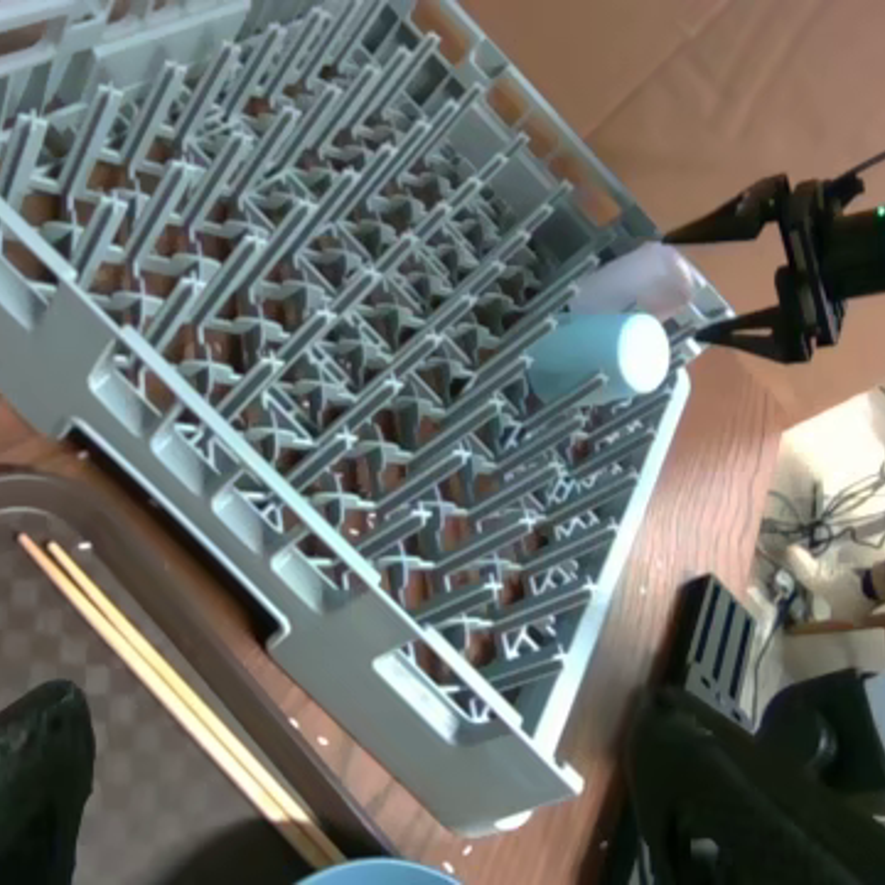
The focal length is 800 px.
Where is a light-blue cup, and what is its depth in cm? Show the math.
Position in the image: (615, 345)
Edges: (534, 358), (669, 358)
Size in the image = 669 − 534 = 135 px
Actual size ≈ 9.6 cm
Distance = focal length × actual size / size in the image = 800 × 9.6 / 135 = 56.9 cm
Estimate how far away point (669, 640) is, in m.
0.617
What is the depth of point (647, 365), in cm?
57.1
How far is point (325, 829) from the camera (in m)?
0.392
